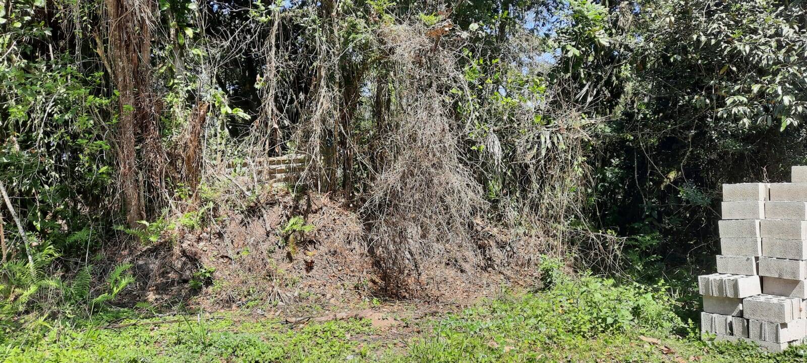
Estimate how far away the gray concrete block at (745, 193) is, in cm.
434.8
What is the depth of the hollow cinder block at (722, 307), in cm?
421.1
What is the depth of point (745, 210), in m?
4.328
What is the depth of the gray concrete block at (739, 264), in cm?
433.0
